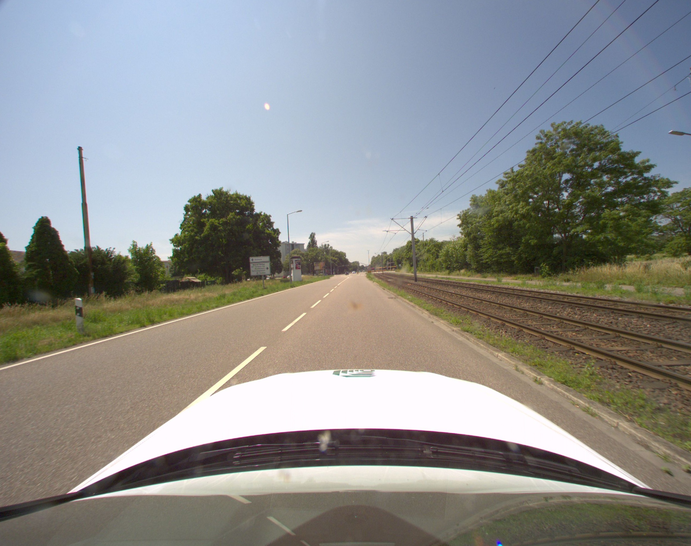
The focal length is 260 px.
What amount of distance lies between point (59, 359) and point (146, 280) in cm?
2331

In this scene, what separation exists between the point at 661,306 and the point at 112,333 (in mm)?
15566

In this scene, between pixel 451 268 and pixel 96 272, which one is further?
pixel 451 268

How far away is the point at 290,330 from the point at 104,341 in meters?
4.41

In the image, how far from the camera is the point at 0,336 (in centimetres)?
708

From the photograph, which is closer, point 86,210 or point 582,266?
point 86,210

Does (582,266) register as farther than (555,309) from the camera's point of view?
Yes

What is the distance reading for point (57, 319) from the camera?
9277 mm

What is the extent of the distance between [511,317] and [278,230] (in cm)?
4574

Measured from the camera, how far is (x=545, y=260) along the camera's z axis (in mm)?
23973

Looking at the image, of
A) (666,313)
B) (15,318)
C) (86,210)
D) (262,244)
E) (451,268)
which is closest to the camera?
(666,313)

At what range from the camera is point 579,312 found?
295 inches

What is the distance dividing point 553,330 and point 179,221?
4161 centimetres

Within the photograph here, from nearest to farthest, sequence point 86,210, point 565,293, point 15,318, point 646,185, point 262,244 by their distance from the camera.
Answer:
1. point 15,318
2. point 565,293
3. point 86,210
4. point 646,185
5. point 262,244

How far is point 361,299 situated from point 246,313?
20.3 feet

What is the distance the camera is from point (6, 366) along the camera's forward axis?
464 cm

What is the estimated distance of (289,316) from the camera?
8989mm

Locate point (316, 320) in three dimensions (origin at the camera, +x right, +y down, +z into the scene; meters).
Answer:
(-1.08, 1.53, 8.12)

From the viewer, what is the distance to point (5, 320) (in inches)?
313

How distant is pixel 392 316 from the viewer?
8.84 meters

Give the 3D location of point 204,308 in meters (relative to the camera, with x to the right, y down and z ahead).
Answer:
(-6.38, 1.62, 11.35)

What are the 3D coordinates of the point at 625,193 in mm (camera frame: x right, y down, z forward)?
(20700, -5825, 19479)

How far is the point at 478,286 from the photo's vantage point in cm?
1808
